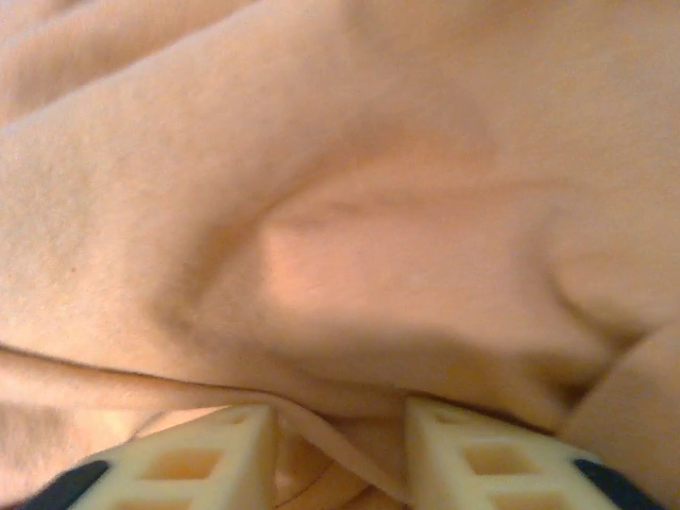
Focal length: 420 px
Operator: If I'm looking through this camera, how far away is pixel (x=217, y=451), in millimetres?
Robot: approximately 69 mm
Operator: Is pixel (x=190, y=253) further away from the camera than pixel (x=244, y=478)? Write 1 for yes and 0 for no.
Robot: 1
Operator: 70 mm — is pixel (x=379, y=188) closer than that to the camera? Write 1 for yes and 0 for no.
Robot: 0
